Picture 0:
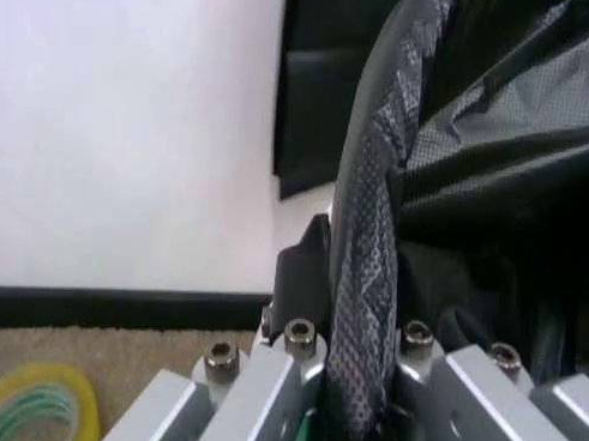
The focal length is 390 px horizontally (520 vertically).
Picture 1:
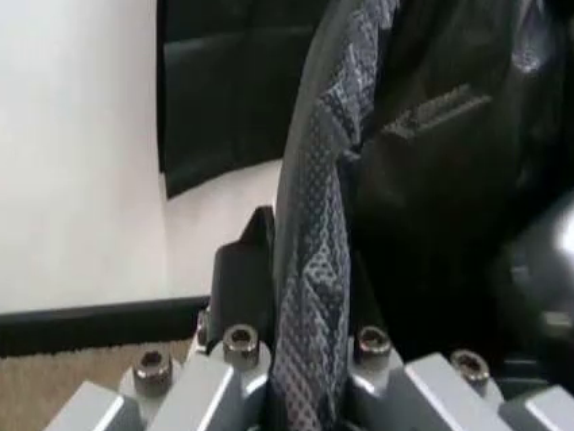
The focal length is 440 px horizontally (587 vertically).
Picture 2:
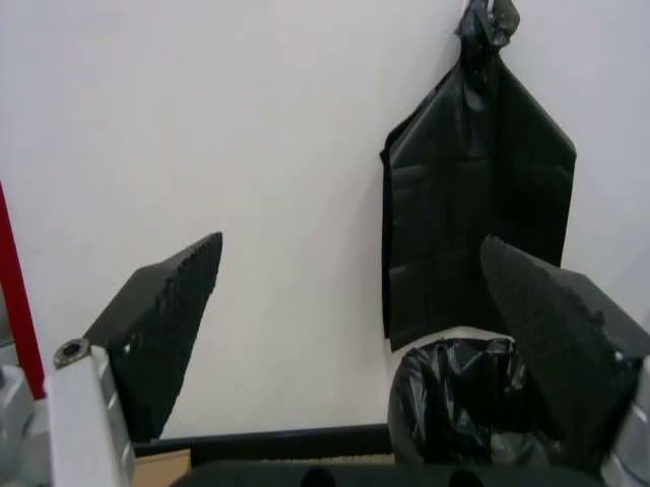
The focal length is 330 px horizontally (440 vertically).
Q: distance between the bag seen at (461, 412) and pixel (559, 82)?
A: 0.428 meters
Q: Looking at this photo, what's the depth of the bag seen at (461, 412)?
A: 0.440 meters
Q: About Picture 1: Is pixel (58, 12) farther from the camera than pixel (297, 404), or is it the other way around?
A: Pixel (58, 12)
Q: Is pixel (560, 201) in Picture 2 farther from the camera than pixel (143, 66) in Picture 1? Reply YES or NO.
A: YES
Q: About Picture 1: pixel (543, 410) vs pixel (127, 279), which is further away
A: Pixel (127, 279)
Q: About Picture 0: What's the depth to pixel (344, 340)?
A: 0.088 meters
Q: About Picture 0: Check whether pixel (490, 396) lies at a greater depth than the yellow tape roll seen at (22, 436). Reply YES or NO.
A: NO
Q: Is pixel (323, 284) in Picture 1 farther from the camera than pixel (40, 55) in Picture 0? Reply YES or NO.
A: NO
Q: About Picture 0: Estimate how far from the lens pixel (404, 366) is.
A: 0.089 meters
